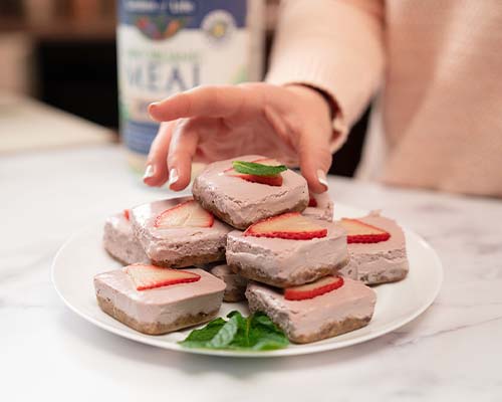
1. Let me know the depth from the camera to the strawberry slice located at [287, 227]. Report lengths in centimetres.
50.5 cm
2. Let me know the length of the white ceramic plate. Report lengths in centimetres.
20.3 cm
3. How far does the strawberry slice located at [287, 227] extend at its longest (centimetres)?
4.0 cm
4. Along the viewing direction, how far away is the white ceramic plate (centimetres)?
49.7 cm
